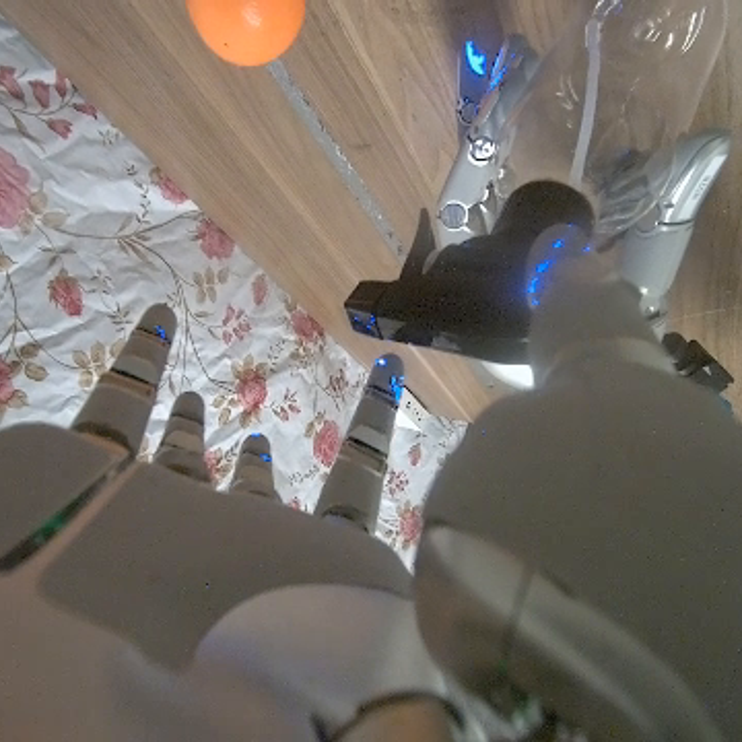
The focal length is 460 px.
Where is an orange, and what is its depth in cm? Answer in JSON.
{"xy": [248, 29], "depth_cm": 26.5}
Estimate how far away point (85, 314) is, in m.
0.52
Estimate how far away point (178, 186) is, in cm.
58.5
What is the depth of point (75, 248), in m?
0.51
